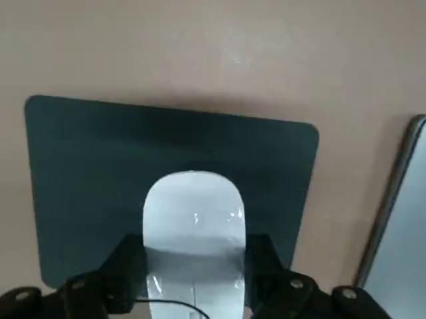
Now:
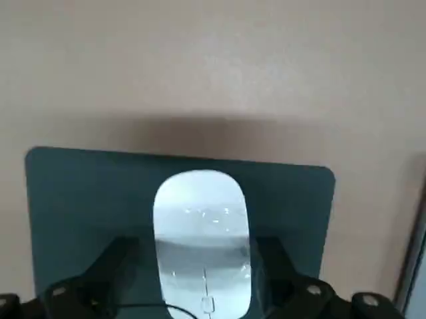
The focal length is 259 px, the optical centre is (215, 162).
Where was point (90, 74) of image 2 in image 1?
[87, 25]
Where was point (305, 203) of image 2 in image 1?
[291, 159]
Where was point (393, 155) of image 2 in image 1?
[375, 116]
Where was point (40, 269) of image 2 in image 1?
[41, 215]
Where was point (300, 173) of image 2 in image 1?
[287, 130]
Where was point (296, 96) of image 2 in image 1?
[286, 55]
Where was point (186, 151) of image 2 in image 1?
[180, 105]
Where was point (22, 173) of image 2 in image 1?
[23, 123]
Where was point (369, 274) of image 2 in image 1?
[345, 227]
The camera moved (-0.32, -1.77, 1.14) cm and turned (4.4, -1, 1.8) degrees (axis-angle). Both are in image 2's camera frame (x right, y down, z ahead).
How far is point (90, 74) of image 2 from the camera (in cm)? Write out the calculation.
In image 1: (87, 25)
Lens distortion: small
With the camera's turn undone = (87, 25) rotated by (-4.4, 1, -1.8) degrees = (93, 54)
Shift in y = 54 - 74 = -20 px
Pixels from centre = 54 - 162 = -108 px
Depth = (focal length × move down - pixels from centre × move ahead) / shift = (259 × (-1.77) - (-108) × 1.14) / (-20) = (-458.43 - (-123.12)) / (-20) = -335.31 / (-20) = 16.8 cm
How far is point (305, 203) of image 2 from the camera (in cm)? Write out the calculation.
In image 1: (291, 159)
Lens distortion: small
With the camera's turn undone = (291, 159) rotated by (-4.4, 1, -1.8) degrees = (296, 176)
Shift in y = 176 - 203 = -27 px
Pixels from centre = 176 - 162 = 14 px
Depth = (focal length × move down - pixels from centre × move ahead) / shift = (259 × (-1.77) - 14 × 1.14) / (-27) = (-458.43 - 15.96) / (-27) = -474.39 / (-27) = 17.6 cm
